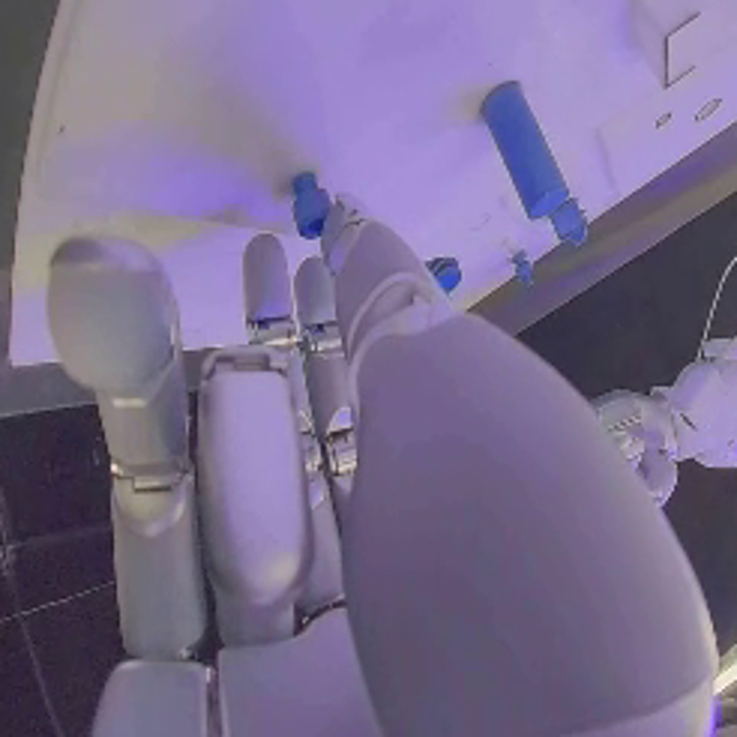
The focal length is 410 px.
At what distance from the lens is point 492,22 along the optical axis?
0.11m

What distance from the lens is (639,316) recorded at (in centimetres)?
60.4

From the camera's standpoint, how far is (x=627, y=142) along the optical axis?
19.8cm

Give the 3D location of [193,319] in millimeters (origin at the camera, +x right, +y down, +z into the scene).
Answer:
(-88, -19, 193)

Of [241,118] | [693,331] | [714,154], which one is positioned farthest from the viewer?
[693,331]

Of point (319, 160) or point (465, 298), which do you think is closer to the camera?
point (319, 160)

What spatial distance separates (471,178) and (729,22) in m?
0.14

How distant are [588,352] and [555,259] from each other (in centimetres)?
32.3

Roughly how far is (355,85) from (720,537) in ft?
3.31

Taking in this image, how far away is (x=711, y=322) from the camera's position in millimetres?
545

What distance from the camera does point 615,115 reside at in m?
0.17

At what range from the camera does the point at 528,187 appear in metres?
0.12

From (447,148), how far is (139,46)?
0.404ft

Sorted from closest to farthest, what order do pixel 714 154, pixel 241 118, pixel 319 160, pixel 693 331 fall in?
pixel 241 118
pixel 319 160
pixel 714 154
pixel 693 331

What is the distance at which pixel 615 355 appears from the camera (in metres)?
0.63

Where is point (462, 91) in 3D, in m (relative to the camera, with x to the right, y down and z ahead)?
(0.033, -0.082, 0.132)

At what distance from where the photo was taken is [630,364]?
615 mm

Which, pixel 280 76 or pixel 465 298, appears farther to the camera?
pixel 465 298

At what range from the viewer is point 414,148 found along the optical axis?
151mm

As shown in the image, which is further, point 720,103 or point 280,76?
point 720,103

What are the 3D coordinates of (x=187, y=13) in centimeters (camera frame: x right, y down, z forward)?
(-4.4, -6.4, 7.5)

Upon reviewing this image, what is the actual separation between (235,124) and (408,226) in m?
0.12

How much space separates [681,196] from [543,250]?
23.5 centimetres
